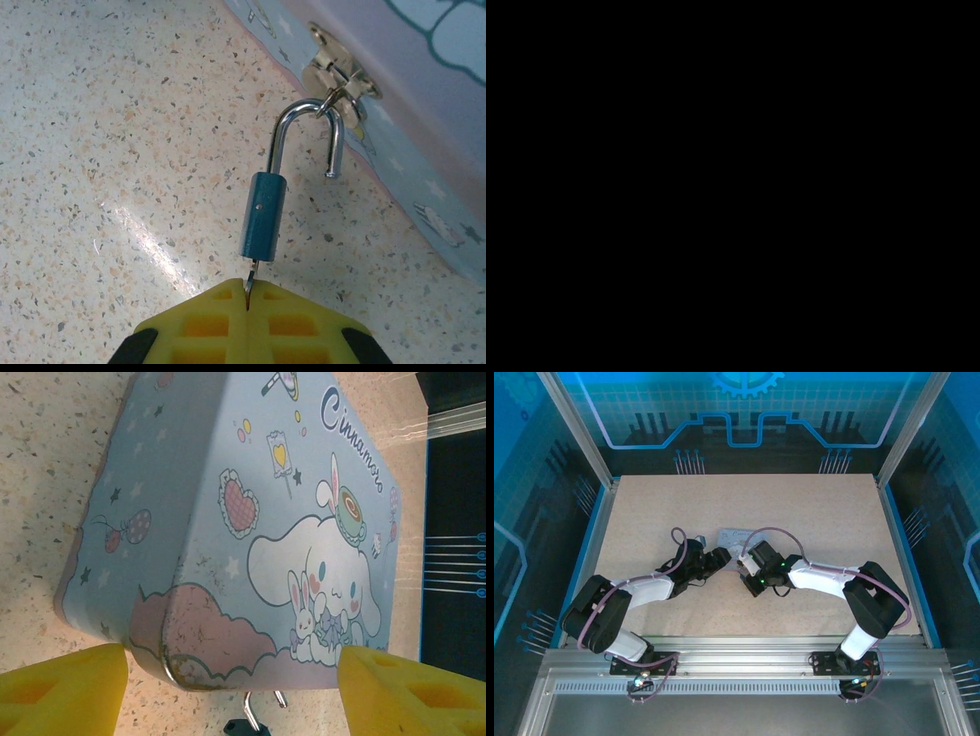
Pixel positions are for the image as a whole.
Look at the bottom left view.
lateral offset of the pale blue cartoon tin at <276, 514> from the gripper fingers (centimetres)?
1.4 centimetres right
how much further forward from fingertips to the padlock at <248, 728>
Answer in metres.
0.027 metres
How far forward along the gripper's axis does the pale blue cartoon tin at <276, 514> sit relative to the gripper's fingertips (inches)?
1.2 inches
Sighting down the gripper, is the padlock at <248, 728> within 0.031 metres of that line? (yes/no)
no
